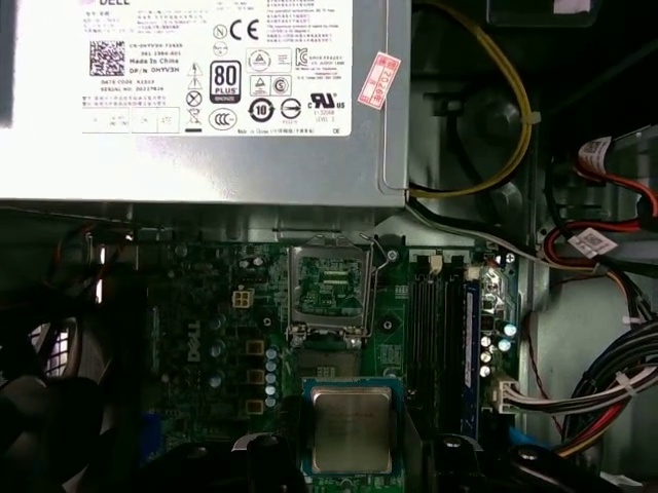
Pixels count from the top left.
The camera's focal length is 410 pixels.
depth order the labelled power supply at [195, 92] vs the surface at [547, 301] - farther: surface at [547, 301]
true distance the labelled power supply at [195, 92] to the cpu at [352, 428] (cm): 12.5
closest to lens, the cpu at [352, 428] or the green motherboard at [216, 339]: cpu
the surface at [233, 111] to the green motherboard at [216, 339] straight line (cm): 17.7
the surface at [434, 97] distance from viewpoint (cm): 26.2
